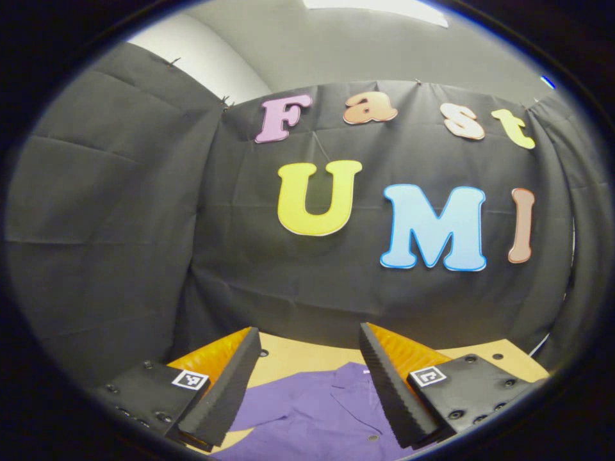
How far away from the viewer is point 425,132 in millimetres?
674

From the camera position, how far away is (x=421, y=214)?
25.04 inches

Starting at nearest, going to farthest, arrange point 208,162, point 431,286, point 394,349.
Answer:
point 394,349 < point 431,286 < point 208,162

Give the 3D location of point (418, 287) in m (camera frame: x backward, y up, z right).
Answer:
(-0.608, -0.220, 0.384)

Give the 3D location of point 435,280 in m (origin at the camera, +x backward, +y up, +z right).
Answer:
(-0.588, -0.192, 0.443)

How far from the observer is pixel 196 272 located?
3.366 ft

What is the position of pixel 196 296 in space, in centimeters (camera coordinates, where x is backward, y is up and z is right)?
(-100.4, -42.7, -63.9)

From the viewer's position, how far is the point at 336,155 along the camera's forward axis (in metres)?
0.827

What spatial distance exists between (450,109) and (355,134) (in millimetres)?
526

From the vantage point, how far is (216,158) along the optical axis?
1.146 metres

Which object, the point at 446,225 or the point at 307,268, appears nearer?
the point at 446,225

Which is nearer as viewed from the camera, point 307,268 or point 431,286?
point 431,286

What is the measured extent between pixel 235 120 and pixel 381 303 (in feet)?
4.864

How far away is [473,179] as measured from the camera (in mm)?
570

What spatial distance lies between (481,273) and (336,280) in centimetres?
55.9

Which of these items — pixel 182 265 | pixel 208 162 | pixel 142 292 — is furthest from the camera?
pixel 208 162

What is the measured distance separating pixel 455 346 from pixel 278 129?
144.4cm

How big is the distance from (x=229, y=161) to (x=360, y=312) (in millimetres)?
1112

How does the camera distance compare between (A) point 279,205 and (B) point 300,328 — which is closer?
(B) point 300,328

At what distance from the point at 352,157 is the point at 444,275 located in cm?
63.6

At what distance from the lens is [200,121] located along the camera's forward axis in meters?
1.100

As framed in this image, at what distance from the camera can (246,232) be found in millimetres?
928

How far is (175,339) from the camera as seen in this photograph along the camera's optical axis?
2.810 ft
